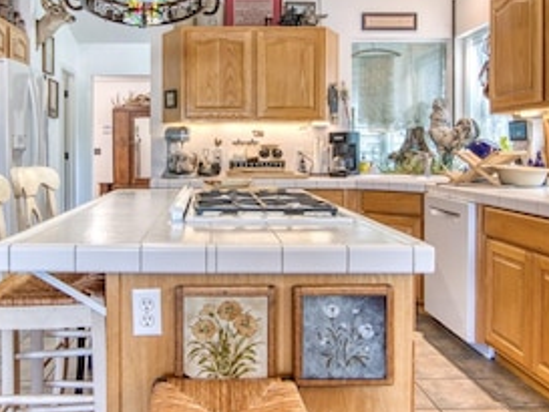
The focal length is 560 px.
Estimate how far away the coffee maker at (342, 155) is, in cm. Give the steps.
Edges: (344, 130), (344, 176)
True size: about 35.9 cm
Size in pixels = 176 - 130 = 46 px
Distance = focal length * true size / size in pixels = 560 * 35.9 / 46 = 437.0 cm
